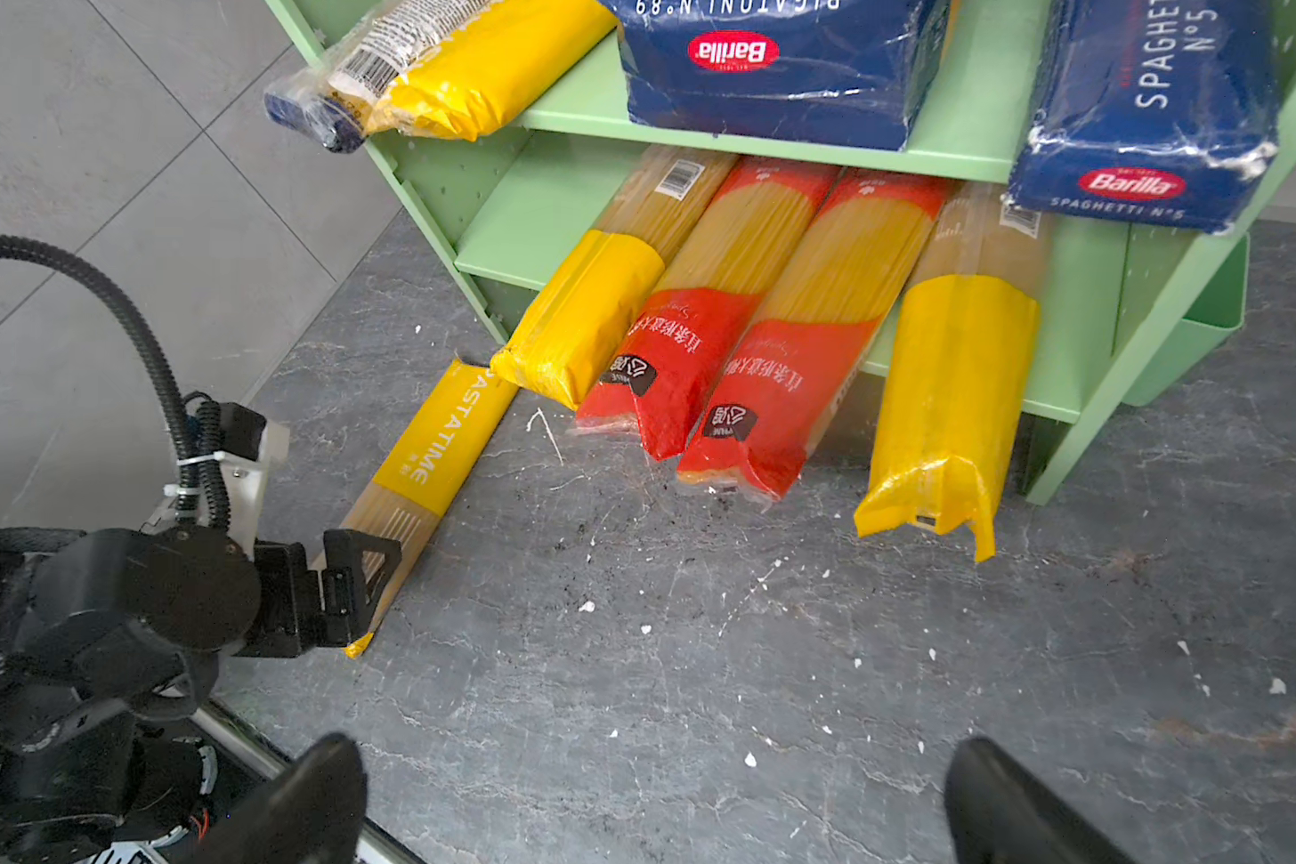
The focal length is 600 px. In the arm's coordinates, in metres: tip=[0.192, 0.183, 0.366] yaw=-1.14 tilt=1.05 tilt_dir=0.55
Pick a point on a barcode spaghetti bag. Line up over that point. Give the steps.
Barcode spaghetti bag: at (662, 373)
Spot straight below the gripper: (776, 820)
Gap right in the image ~ -0.042 m
Gap up in the image ~ 0.214 m
Image right, in the arm's axes = (cos(yaw), sin(yaw)) = (cos(-1.14), sin(-1.14)) = (0.418, -0.909)
Image up, in the arm's axes = (-sin(yaw), cos(yaw)) = (0.909, 0.418)
Move = gap right * image right + gap up * image up = -0.042 * (0.418, -0.909) + 0.214 * (0.909, 0.418) = (0.177, 0.128) m
Target = tip + move = (0.192, 0.183) + (0.177, 0.128) = (0.369, 0.311) m
Distance to move = sqrt(0.177**2 + 0.128**2) = 0.218 m
Lined up before moving (within 0.02 m)? 0.218 >= 0.02, so no
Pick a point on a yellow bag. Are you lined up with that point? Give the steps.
Yellow bag: at (971, 302)
Spot straight below the gripper: (776, 820)
Gap right in the image ~ 0.142 m
Gap up in the image ~ 0.237 m
Image right, in the arm's axes = (cos(yaw), sin(yaw)) = (cos(-1.14), sin(-1.14)) = (0.418, -0.909)
Image up, in the arm's axes = (-sin(yaw), cos(yaw)) = (0.909, 0.418)
Move = gap right * image right + gap up * image up = 0.142 * (0.418, -0.909) + 0.237 * (0.909, 0.418) = (0.275, -0.030) m
Target = tip + move = (0.192, 0.183) + (0.275, -0.030) = (0.467, 0.153) m
Distance to move = sqrt(0.275**2 + (-0.030)**2) = 0.277 m
Lined up (within 0.02 m)? 0.277 >= 0.02, so no
